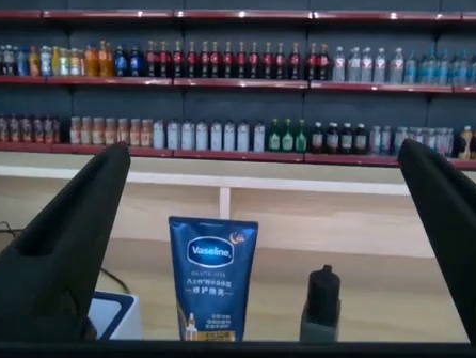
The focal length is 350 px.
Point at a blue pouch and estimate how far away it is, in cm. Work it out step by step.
Position in the image: (212, 242)
Endpoints: (174, 278), (249, 278)
Size in the image = 249 - 174 = 75 px
Actual size ≈ 6.8 cm
Distance from the camera = focal length * actual size / size in the image = 350 * 6.8 / 75 = 31.7 cm
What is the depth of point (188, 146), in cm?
206.0
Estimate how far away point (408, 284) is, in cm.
58.5
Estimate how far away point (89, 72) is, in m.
1.972
